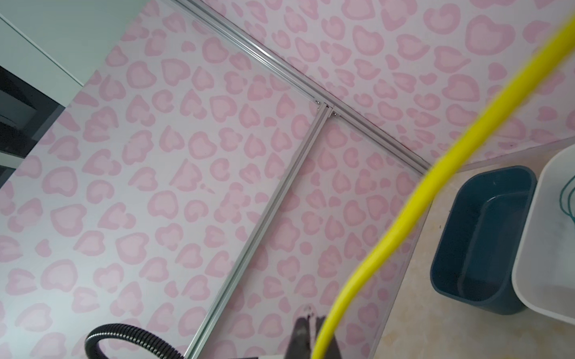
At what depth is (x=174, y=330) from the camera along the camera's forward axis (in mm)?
679

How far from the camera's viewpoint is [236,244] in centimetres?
72.8

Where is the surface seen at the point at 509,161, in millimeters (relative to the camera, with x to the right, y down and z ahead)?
(503, -39, 566)

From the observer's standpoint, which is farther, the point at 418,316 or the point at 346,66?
the point at 346,66

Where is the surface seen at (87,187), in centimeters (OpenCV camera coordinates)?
(-47.8, 1.8, 69.7)

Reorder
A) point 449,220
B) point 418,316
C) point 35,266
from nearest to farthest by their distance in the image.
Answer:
point 449,220, point 418,316, point 35,266

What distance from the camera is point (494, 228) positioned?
0.498 m

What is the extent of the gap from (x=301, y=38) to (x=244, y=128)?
10.53 inches

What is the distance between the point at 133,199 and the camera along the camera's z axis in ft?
2.326

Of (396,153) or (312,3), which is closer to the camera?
(312,3)

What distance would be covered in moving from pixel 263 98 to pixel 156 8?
362 millimetres

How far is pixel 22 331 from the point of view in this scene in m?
0.636

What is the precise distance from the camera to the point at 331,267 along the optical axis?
2.482 ft

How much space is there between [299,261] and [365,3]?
590 millimetres

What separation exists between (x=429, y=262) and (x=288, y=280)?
36.4cm

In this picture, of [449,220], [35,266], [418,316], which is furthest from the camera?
[35,266]

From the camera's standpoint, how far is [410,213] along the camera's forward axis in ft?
0.166

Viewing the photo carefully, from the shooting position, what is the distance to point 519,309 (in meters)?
0.382

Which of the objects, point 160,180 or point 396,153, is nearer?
point 160,180

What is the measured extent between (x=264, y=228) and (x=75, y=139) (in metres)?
0.504

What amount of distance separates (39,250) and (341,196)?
29.07 inches

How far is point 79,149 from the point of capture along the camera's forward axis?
2.316 ft

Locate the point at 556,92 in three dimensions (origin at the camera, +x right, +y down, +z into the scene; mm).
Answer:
(456, -139, 416)
